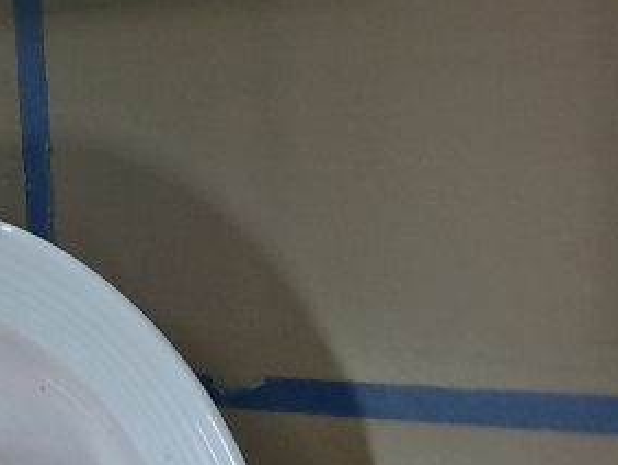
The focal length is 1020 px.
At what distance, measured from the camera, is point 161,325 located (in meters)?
0.298

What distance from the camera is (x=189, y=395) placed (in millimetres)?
259

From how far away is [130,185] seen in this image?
29.6 centimetres

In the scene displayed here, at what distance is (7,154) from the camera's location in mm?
308

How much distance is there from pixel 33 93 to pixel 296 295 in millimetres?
101

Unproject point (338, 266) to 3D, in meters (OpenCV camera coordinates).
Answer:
(0.008, 0.009, 0.279)

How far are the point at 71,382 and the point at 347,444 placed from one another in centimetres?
7.9

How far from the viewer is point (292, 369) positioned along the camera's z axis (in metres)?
0.286

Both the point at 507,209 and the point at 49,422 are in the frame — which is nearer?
the point at 507,209

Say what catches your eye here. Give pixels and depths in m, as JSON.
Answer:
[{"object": "white round plate", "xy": [185, 461], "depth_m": 0.263}]

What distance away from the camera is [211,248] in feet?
0.952

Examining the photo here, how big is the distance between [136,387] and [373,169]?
85 mm

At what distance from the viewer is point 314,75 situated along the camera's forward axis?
0.902 feet

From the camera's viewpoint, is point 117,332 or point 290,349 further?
point 290,349

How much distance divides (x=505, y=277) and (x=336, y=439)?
6.5 cm

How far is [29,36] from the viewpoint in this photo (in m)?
0.301

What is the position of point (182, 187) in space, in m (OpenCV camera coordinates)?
(-0.036, -0.013, 0.291)

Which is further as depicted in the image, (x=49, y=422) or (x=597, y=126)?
(x=49, y=422)
